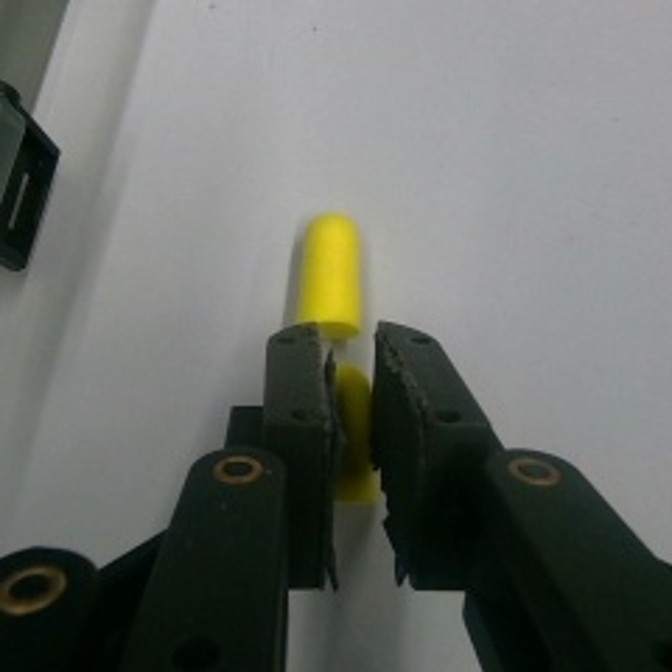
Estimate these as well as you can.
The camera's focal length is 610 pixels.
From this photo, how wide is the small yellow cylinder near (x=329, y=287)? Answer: 0.011 m
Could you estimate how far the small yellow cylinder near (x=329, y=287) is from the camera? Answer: 0.115 m
